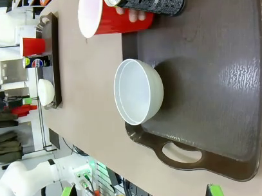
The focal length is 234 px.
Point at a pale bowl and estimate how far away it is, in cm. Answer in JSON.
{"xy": [138, 91], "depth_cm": 44.0}
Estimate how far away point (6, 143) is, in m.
3.599
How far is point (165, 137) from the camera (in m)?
0.423
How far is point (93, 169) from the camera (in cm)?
108.1
